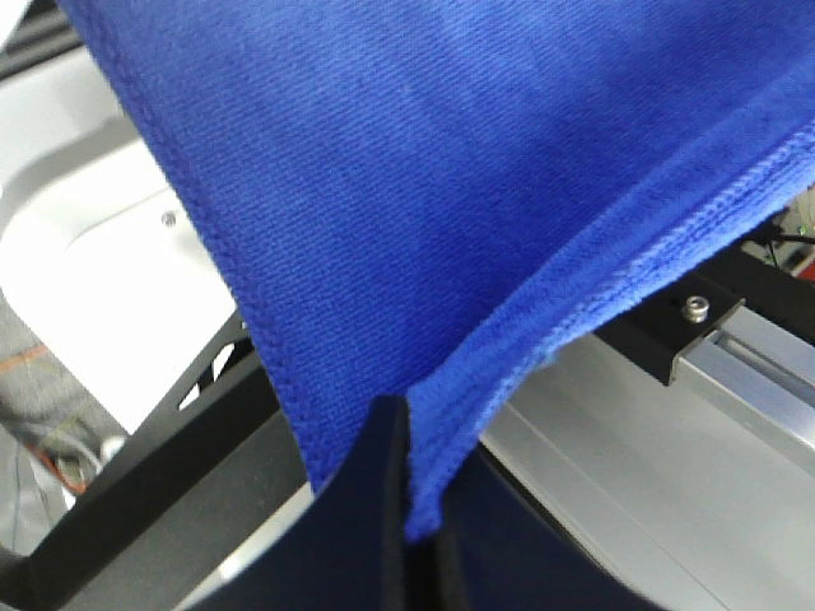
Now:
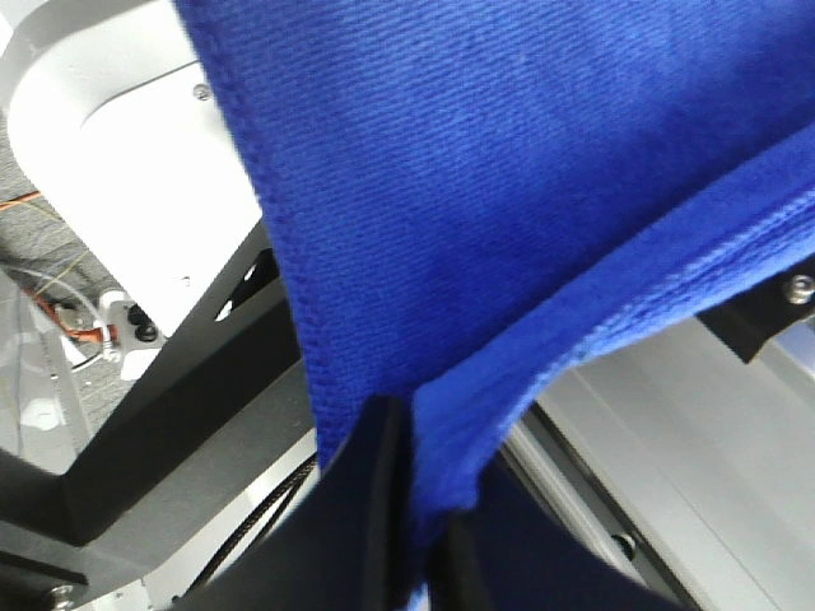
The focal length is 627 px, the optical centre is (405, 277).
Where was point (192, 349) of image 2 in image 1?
[155, 434]
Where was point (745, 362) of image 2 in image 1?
[663, 382]
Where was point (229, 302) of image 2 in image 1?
[196, 387]
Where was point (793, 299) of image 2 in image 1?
[693, 319]
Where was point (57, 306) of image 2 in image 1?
[59, 459]
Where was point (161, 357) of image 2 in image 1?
[126, 445]
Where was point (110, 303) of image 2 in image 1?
[111, 451]
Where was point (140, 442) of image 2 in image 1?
[103, 520]
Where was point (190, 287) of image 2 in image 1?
hidden
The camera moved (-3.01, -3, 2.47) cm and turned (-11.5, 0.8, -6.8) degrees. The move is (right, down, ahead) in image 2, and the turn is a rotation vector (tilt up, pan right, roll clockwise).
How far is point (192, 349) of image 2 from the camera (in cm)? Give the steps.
Match in image 1: (155, 434)
Lens distortion: small
Without the rotation = (155, 434) rotated by (11.5, -0.8, 6.8) degrees = (142, 276)
Parallax in y = 276 - 349 = -73 px
Pixels from centre = 276 - 277 = -1 px
Depth = (focal length · move down - pixels from centre · move ahead) / parallax = (627 · (-3) - (-1) · 2.47) / (-73) = (-1881 - (-2.47)) / (-73) = -1878.53 / (-73) = 25.7 cm
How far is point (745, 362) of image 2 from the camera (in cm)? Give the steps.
Match in image 1: (663, 382)
Lens distortion: small
Without the rotation = (663, 382) rotated by (11.5, -0.8, 6.8) degrees = (642, 284)
Parallax in x = 642 - 745 = -103 px
Pixels from centre = 642 - 405 = 237 px
Depth = (focal length · move right - pixels from centre · move ahead) / parallax = (627 · (-3.01) - 237 · 2.47) / (-103) = (-1887.27 - 585.39) / (-103) = -2472.66 / (-103) = 24.0 cm
